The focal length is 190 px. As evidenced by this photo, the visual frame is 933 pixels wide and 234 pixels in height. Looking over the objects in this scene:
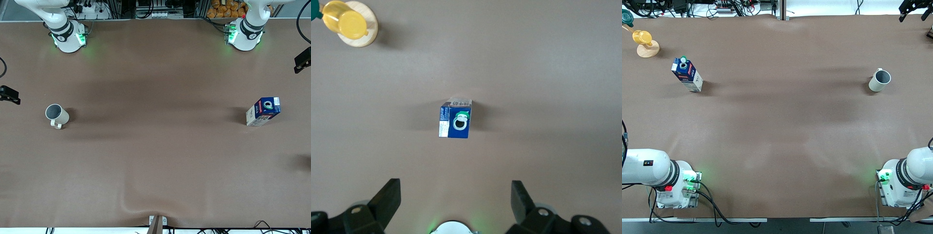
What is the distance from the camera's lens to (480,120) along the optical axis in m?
0.640

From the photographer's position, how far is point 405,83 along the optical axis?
0.624m

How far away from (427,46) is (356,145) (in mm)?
430

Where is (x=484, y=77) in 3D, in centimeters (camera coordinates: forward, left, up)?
(61.1, -5.4, 13.5)

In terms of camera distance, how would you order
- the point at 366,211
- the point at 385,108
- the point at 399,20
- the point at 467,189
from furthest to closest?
the point at 467,189 > the point at 385,108 > the point at 399,20 > the point at 366,211

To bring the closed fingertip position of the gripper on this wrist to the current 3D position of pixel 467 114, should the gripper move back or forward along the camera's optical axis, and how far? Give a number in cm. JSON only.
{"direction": "forward", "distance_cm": 26.8}

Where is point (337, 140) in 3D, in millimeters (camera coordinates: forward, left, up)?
(672, 470, -76)

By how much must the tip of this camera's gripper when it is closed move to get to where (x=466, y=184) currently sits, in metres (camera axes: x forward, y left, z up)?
(0.526, -0.004, -0.177)

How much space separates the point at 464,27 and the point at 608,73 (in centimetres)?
48.0

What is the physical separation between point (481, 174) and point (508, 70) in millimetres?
371

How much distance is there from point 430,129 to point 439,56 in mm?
241

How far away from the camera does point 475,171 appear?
0.679 m

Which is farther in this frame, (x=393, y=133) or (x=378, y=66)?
(x=393, y=133)

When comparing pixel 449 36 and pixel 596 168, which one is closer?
pixel 449 36

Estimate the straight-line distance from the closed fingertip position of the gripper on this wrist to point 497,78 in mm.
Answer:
498

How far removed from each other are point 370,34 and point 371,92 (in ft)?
0.602

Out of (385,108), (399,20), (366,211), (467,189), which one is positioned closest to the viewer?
(366,211)

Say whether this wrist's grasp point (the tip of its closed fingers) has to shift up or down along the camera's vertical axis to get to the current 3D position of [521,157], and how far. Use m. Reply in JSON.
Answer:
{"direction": "down", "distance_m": 0.072}

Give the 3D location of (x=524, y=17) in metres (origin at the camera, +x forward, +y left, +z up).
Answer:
(0.571, -0.173, 0.310)

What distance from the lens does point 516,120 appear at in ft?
2.087

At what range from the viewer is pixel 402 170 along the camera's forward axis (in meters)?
0.687

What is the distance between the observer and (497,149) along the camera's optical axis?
659 millimetres

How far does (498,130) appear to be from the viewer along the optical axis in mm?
645

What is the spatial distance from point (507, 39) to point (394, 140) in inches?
19.96

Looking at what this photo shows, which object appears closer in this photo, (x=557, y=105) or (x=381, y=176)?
(x=557, y=105)

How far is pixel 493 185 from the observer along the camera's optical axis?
687 millimetres

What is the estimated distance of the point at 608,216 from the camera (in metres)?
0.697
